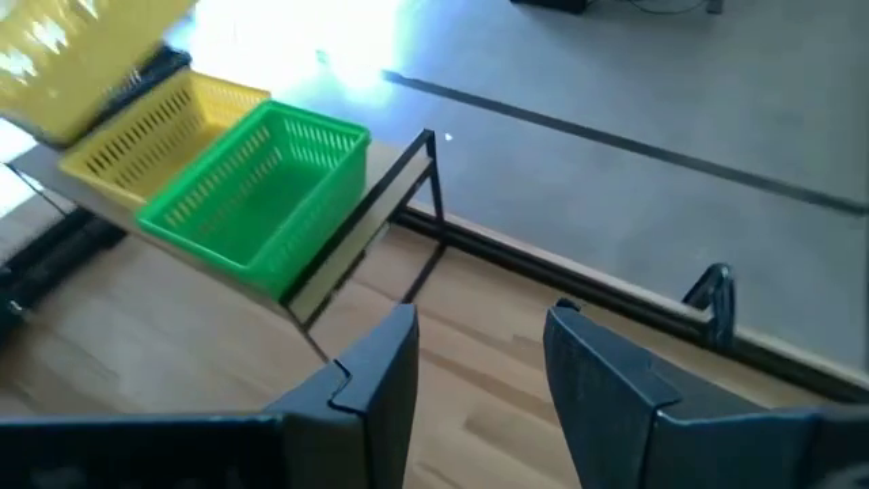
Along the gripper's pointing direction, would the yellow basket seen at (131, 156) lie beyond a 50 cm advance?

no

Would the hand remain short of the green basket seen at (251, 209) following a 20 cm forward move along its axis?

yes

Is the yellow basket seen at (131, 156) right of the gripper or left of it? Reply in plain English.

From the hand's current position, the yellow basket seen at (131, 156) is to the left.

Looking at this frame, should the TCP go left to align with the green basket seen at (251, 209)?

yes

